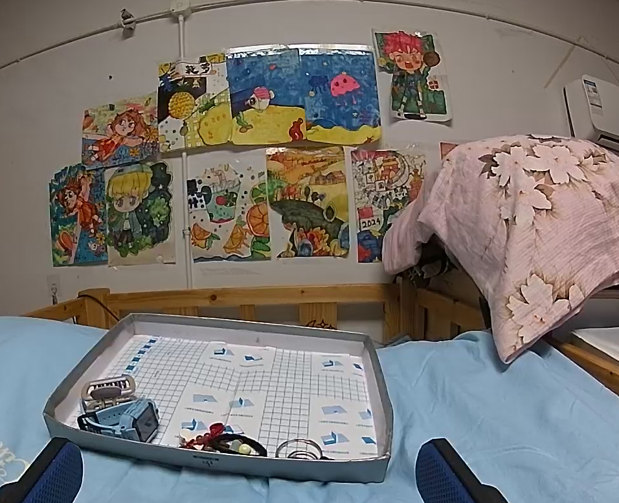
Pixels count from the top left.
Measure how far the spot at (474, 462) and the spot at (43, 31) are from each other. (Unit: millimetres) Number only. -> 1965
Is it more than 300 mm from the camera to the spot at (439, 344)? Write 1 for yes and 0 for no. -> 1
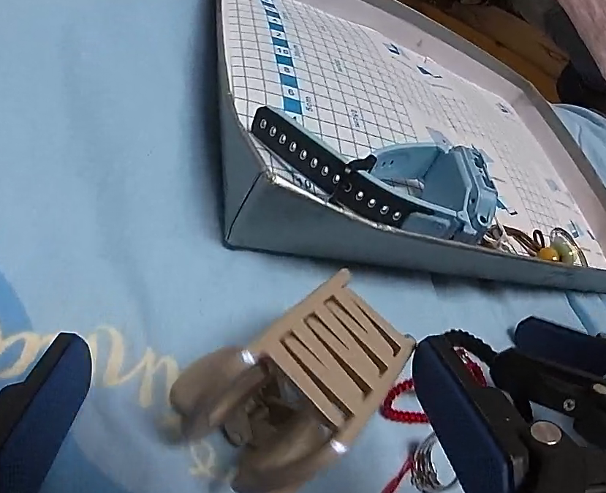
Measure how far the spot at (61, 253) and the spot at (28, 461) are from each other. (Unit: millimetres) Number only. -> 69
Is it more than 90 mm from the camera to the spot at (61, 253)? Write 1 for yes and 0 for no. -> 1
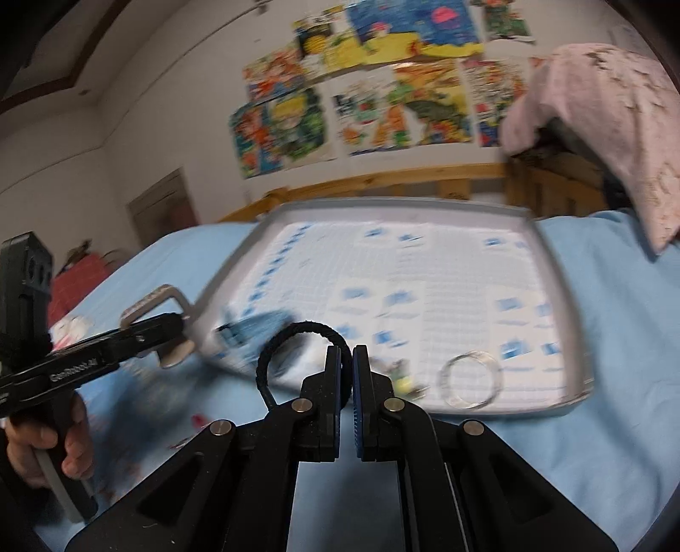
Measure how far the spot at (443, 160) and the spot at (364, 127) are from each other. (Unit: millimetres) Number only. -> 341
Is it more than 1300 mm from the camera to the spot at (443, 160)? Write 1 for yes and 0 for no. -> 0
